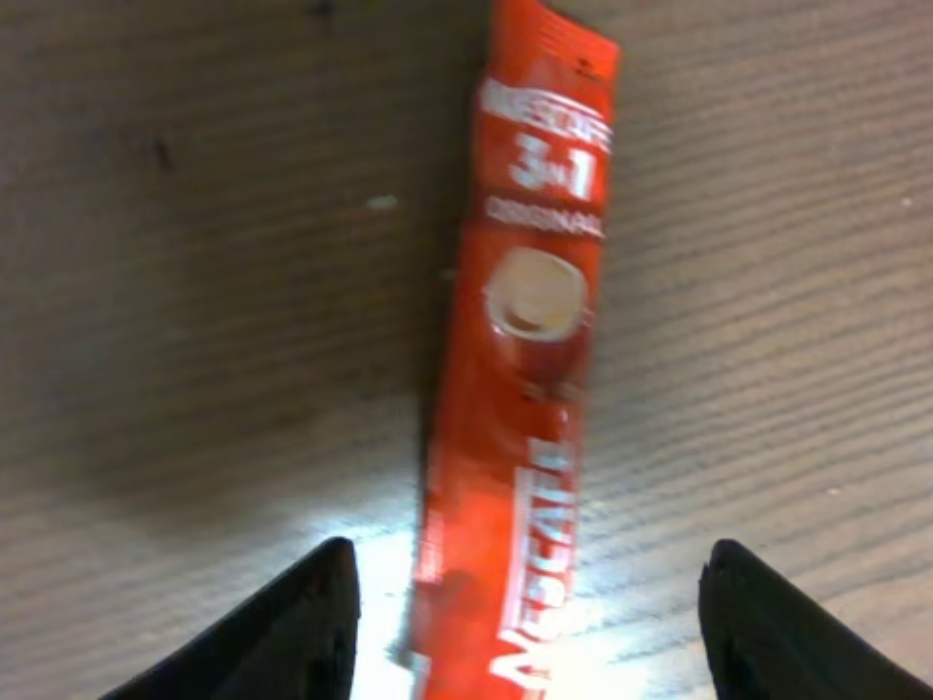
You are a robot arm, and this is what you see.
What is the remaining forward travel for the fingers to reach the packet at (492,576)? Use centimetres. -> Around 0.9 cm forward.
